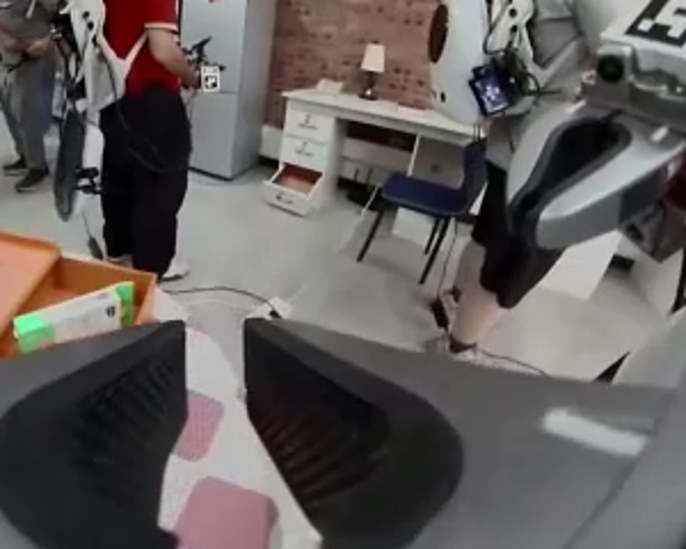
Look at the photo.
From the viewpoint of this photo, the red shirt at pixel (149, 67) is 0.8 m away.
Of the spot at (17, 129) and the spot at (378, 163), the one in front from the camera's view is the spot at (17, 129).
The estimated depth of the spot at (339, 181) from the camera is 2.7 m.
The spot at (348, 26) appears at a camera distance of 2.1 m.
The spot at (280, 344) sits 0.1 m from the camera.
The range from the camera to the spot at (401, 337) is 1.6 m.
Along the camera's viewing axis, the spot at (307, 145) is 2.1 m out.
